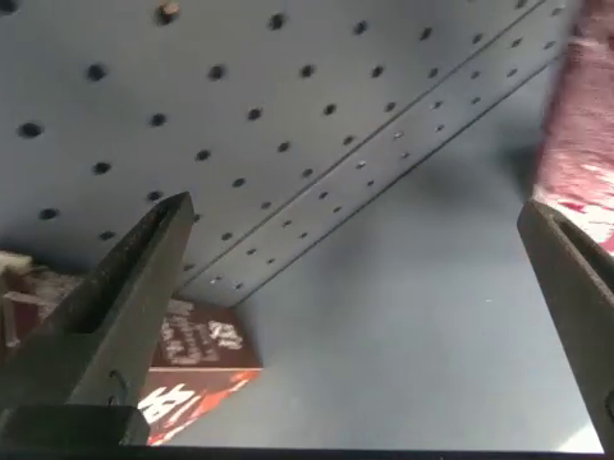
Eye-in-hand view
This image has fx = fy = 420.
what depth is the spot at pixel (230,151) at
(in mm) ~168 millimetres
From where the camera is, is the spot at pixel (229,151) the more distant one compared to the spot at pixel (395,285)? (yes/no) no
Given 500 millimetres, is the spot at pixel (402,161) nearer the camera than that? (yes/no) yes
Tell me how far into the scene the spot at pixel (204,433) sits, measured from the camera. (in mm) ~244 millimetres
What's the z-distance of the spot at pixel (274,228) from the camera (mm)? ~224 millimetres
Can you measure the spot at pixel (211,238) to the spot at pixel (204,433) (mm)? ~122 millimetres
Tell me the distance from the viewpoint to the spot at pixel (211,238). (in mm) ~204 millimetres
